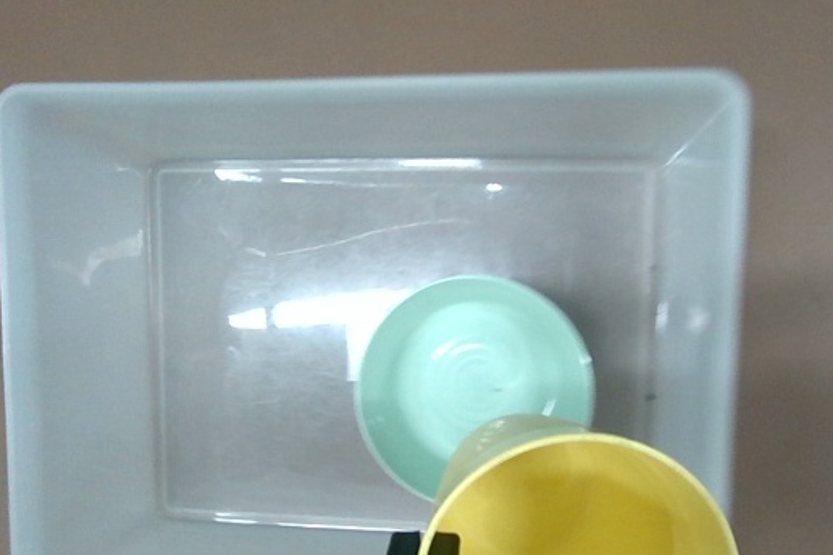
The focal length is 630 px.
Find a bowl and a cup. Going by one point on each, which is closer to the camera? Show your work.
Bowl: pixel (464, 381), depth ~ 36.3 cm
Cup: pixel (586, 544), depth ~ 21.0 cm
Comparison: 21.0 < 36.3
Closer: cup
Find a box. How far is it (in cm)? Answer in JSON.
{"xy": [378, 102], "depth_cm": 27.1}
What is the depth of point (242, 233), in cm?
36.7
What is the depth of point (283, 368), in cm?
37.3
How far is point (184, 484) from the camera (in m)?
0.39
